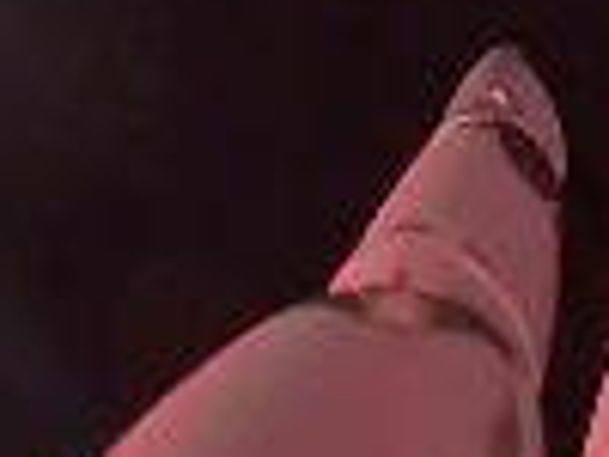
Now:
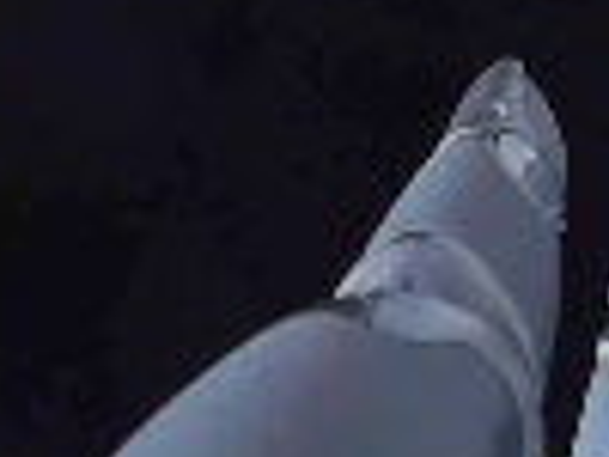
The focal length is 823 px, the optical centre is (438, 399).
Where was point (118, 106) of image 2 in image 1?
[273, 169]
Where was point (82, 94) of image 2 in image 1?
[232, 165]
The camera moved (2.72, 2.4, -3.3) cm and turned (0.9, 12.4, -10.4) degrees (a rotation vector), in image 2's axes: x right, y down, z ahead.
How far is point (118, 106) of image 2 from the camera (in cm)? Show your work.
Same point in image 1: (273, 169)
Lens distortion: too large to triangulate
Depth ≈ 68.3 cm
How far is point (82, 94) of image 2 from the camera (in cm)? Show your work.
Same point in image 1: (232, 165)
Lens distortion: too large to triangulate
Depth ≈ 69.8 cm
